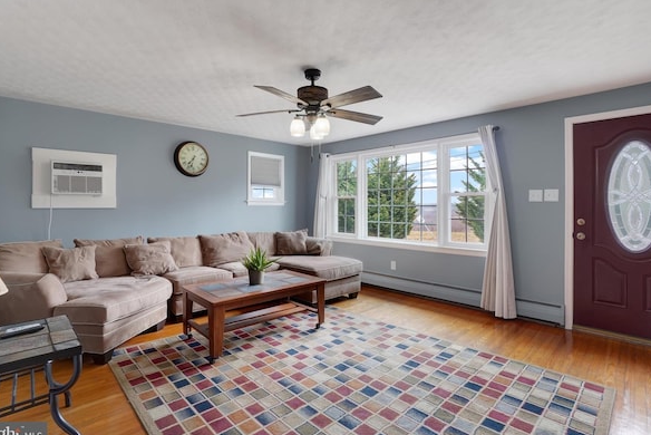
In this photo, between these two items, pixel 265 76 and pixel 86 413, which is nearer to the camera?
pixel 86 413

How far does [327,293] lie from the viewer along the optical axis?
4.18 m

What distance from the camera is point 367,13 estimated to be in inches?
75.6

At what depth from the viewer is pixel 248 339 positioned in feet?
10.4

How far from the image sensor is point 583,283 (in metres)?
3.36

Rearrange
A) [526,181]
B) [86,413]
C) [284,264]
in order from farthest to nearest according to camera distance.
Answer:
1. [284,264]
2. [526,181]
3. [86,413]

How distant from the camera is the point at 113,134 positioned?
4.05 meters

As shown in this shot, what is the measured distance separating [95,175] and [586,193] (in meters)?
5.32

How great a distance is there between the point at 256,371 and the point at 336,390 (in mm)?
641

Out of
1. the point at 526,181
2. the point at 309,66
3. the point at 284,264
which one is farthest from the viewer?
the point at 284,264

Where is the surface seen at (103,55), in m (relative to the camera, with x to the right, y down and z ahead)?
(-1.66, -1.22, 2.47)

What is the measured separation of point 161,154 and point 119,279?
178cm

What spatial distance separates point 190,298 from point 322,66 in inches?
93.0

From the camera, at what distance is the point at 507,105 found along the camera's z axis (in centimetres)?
364

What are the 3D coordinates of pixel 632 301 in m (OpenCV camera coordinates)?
(2.82, 0.77, 3.09)

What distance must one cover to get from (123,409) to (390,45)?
2.92 meters

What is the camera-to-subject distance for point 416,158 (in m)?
4.79

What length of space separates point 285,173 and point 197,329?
3.50 m

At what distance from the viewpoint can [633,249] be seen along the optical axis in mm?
3080

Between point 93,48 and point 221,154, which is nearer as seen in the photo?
point 93,48

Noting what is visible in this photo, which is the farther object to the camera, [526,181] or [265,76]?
[526,181]

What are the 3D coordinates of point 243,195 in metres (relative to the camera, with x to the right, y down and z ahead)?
(-1.31, -0.35, 5.32)

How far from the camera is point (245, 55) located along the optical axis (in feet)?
8.09
